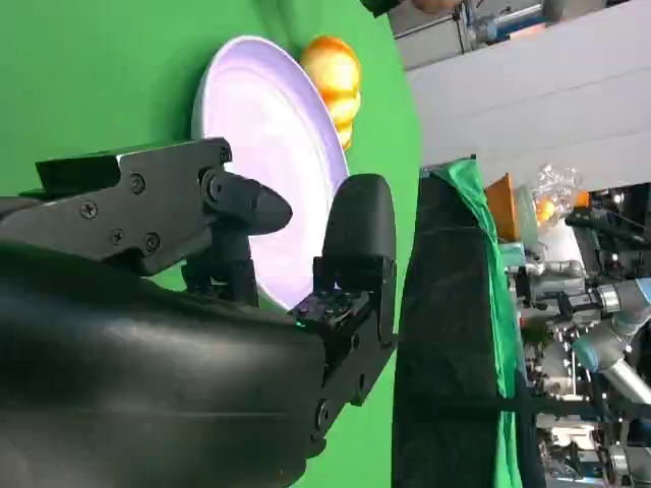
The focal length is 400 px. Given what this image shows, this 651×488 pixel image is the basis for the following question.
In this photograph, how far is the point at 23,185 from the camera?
135 mm

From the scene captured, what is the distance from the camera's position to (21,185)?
0.441 ft
